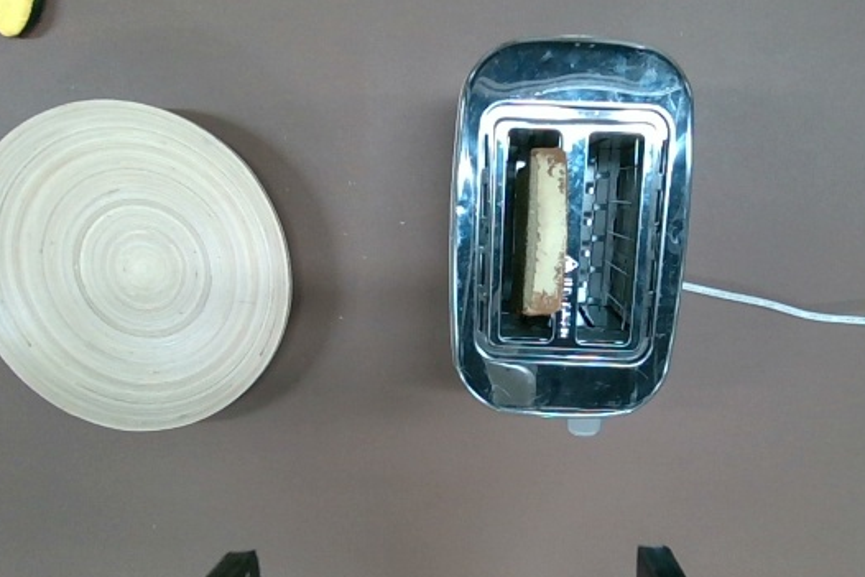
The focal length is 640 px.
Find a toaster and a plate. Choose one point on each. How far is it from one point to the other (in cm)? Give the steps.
Toaster: at (574, 127), depth ~ 40.0 cm
Plate: at (129, 268), depth ~ 59.7 cm
Difference across the image ~ 40.1 cm
Depth difference = 59.7 - 40.0 = 19.7 cm
Distance = sqrt(difference across the image**2 + depth difference**2) = sqrt(40.1**2 + 19.7**2) = 44.7 cm
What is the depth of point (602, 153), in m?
0.442
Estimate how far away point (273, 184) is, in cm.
59.1
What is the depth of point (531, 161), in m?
0.386
